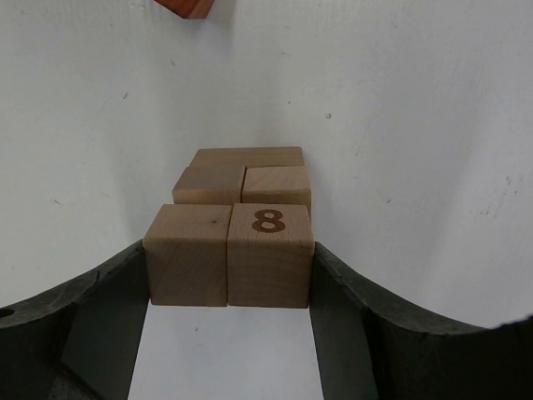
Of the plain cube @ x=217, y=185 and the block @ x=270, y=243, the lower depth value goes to the block.
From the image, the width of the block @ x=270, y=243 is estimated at 1.2 inches.
